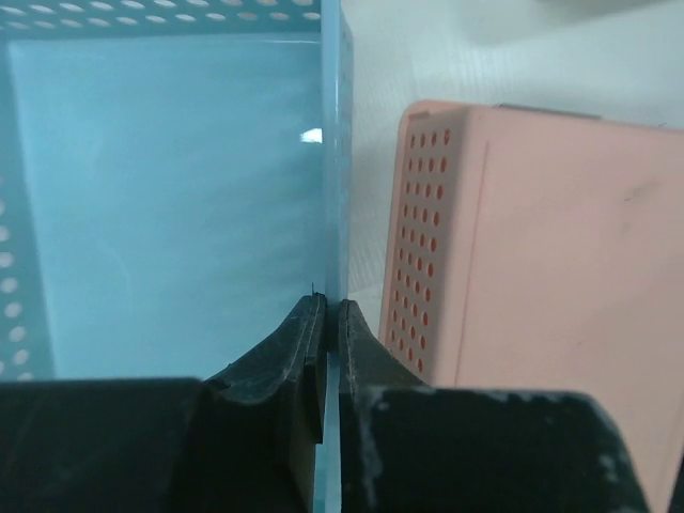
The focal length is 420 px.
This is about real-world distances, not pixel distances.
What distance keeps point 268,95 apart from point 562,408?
21.6 cm

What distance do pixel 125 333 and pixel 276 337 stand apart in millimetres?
200

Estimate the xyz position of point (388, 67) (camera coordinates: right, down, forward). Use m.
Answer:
(0.027, -0.126, 0.272)

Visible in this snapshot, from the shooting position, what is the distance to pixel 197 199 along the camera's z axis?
0.766 feet

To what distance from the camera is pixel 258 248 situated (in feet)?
0.78

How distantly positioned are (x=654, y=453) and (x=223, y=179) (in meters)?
0.33

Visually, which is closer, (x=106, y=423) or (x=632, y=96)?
(x=106, y=423)

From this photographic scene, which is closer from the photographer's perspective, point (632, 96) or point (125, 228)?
point (125, 228)

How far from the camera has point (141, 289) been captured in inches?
9.84

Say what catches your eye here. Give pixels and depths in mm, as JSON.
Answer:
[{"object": "light blue basket", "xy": [160, 214], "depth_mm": 238}]

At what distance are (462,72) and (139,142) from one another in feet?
0.69

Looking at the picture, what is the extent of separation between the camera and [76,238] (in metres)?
0.25

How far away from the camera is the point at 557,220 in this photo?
0.23m

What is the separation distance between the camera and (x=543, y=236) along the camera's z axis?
0.741 feet

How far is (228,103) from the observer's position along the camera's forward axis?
0.22 meters

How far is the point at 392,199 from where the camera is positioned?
290mm

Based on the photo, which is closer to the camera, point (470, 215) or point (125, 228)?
point (470, 215)

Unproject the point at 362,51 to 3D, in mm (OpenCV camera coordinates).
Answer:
(10, -134, 267)
